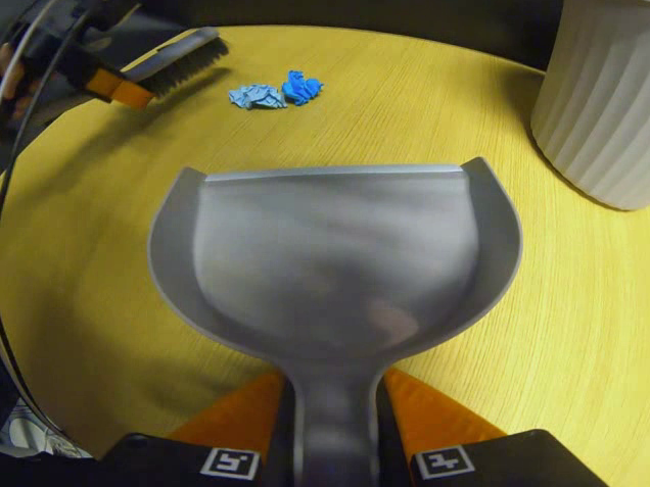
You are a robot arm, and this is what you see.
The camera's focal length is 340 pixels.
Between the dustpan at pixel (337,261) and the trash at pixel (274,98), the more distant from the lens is the trash.
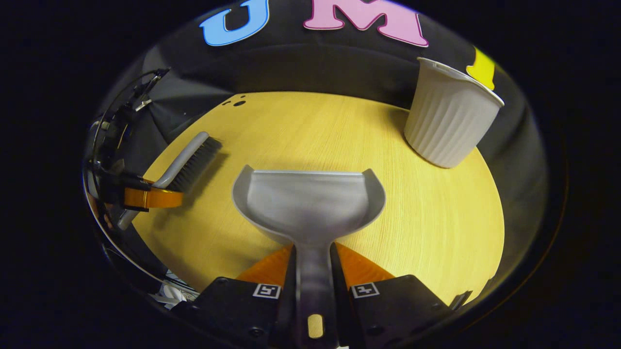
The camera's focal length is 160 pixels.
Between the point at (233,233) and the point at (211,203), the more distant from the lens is the point at (211,203).
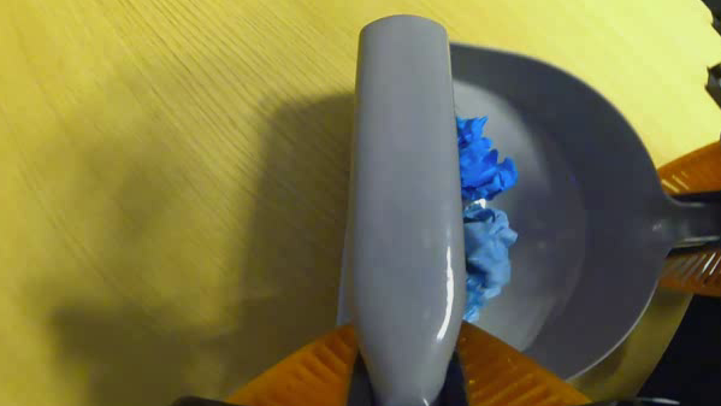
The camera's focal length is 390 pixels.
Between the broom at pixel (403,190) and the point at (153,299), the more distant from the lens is the point at (153,299).
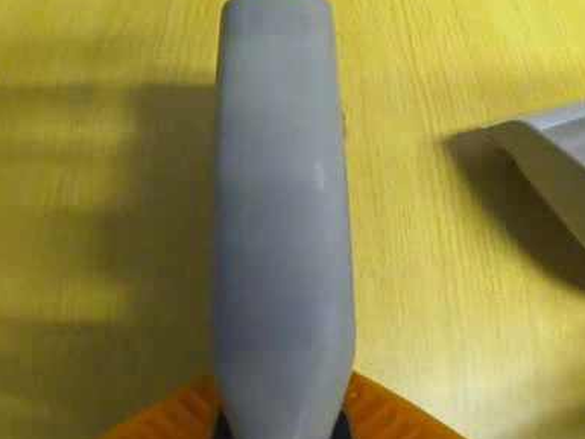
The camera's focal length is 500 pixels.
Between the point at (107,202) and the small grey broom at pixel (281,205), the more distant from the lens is the point at (107,202).
